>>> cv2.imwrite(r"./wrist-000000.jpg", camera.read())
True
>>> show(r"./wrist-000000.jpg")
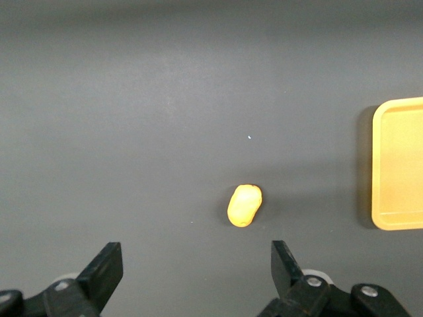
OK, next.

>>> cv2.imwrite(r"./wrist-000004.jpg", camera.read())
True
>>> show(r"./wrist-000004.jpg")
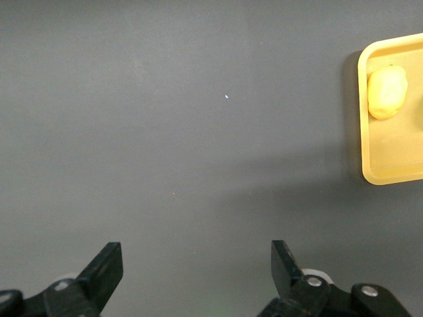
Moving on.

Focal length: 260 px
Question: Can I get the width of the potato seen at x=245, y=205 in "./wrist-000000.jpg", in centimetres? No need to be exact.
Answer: 6

